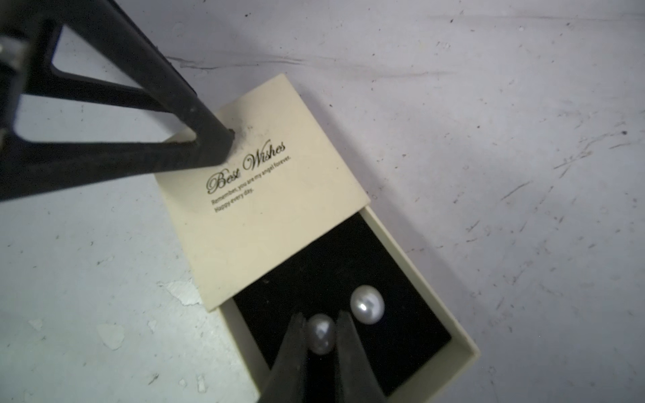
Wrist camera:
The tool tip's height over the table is 25 millimeters.
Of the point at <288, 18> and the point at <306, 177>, the point at <306, 177> is higher.
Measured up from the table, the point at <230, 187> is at 32 millimeters.
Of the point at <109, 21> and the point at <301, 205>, the point at <301, 205> is lower.
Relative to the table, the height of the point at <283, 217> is 31 millimeters.
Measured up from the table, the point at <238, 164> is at 33 millimeters.
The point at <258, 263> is 31 millimeters above the table.
